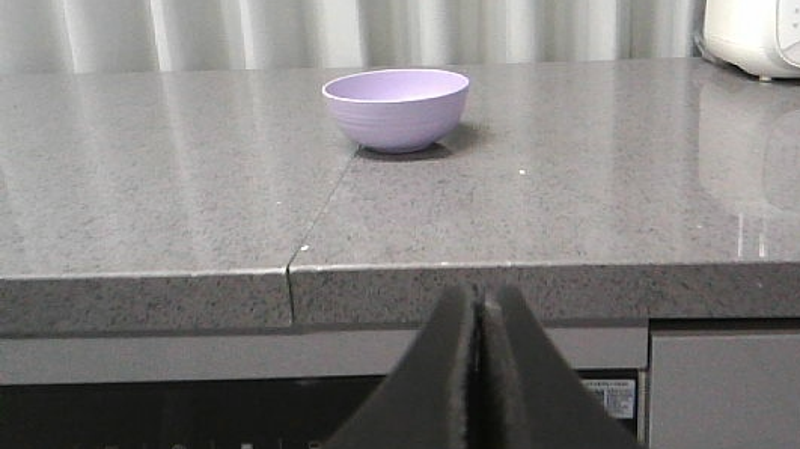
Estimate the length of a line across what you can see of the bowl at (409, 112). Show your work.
Physical size ≈ 11.7 cm
Edge pixels: (329, 112), (463, 112)
Size in pixels = 463 − 329 = 134 px
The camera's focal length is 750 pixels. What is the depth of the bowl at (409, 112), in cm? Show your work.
Depth = focal length × physical size / size in pixels = 750 × 11.7 / 134 = 65.5 cm
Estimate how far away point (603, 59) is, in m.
1.060
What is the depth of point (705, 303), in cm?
45.8
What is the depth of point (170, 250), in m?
0.492
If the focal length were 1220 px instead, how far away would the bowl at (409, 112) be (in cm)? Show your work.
Depth = focal length × physical size / size in pixels = 1220 × 11.7 / 134 = 106.5 cm
